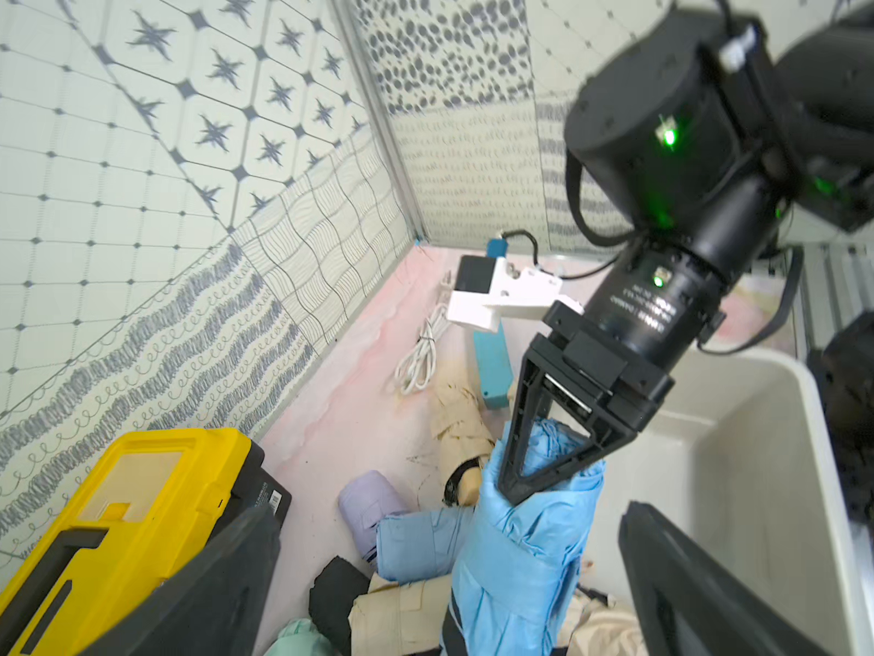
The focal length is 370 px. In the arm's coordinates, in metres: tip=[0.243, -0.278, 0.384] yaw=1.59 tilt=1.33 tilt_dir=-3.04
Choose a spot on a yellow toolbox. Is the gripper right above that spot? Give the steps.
Yellow toolbox: pixel (170, 484)
Going straight down, the gripper lands at: (537, 645)
Offset right in the picture ~ -0.354 m
Offset up in the picture ~ 0.141 m
Picture right, in the arm's axes = (cos(yaw), sin(yaw)) = (cos(1.59), sin(1.59)) = (-0.019, 1.000)
Picture up, in the arm's axes = (-sin(yaw), cos(yaw)) = (-1.000, -0.019)
Move = offset right * picture right + offset up * picture up = -0.354 * (-0.019, 1.000) + 0.141 * (-1.000, -0.019) = (-0.134, -0.357) m
Goal = tip + move = (0.243, -0.278) + (-0.134, -0.357) = (0.109, -0.635) m
Distance to move = sqrt((-0.134)**2 + (-0.357)**2) = 0.381 m
Lined up (within 0.02 m)? 0.381 >= 0.02, so no
